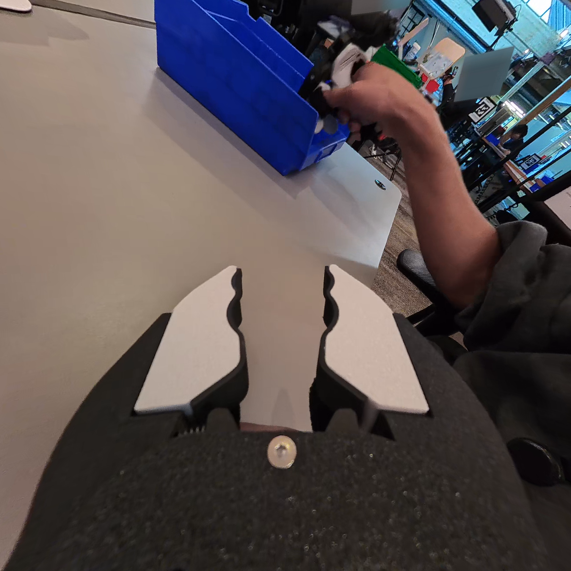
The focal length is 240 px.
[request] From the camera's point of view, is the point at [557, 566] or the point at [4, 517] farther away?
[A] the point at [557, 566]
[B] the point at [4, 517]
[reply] A
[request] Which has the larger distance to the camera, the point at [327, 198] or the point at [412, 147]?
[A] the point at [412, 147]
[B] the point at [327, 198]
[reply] B
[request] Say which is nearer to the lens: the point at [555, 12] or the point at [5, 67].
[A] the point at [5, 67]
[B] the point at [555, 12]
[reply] A
